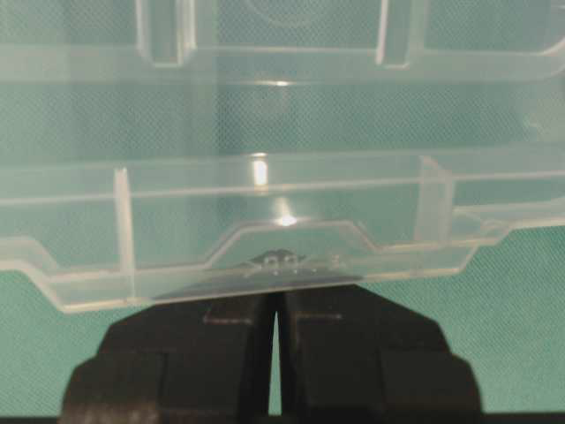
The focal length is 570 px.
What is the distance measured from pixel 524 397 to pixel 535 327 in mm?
36

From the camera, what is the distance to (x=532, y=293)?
0.249 meters

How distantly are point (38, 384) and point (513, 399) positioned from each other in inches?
8.07

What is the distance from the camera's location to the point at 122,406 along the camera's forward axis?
7.0cm

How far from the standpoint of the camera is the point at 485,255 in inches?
9.43

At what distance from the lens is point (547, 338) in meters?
0.258

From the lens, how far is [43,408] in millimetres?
217

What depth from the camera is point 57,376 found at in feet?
0.703

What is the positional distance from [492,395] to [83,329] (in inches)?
7.09

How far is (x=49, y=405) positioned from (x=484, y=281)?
181mm

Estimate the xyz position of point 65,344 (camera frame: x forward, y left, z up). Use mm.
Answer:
(211, 79, -46)

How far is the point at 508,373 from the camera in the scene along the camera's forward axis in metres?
0.259

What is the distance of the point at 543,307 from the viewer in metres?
0.252

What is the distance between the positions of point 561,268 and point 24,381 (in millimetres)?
223

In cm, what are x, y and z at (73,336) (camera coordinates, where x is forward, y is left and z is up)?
(21.1, 7.5, -4.3)

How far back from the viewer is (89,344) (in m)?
0.213

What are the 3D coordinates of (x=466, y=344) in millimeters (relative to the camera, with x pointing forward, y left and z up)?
(249, -82, -54)
